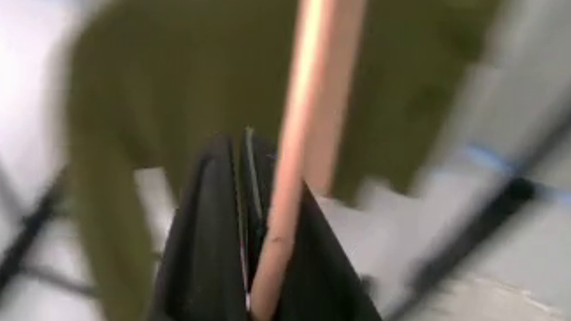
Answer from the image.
The spot at (x=81, y=0) sits 57.9 in from the camera.
Along the camera's viewing axis, the spot at (x=150, y=25) is 15.6 in out.
From the viewpoint of this photo, the spot at (x=482, y=290) is 34.8 in away.
Looking at the spot at (x=527, y=114) and the spot at (x=434, y=37), what sits nearer the lens is the spot at (x=434, y=37).
The estimated depth of the spot at (x=417, y=57) from the camera is 25.1 in.
The spot at (x=429, y=295) appears at a camera distance of 31.3 in.
A straight line from the spot at (x=482, y=290) to the spot at (x=417, y=57) would be 16.3 in long.
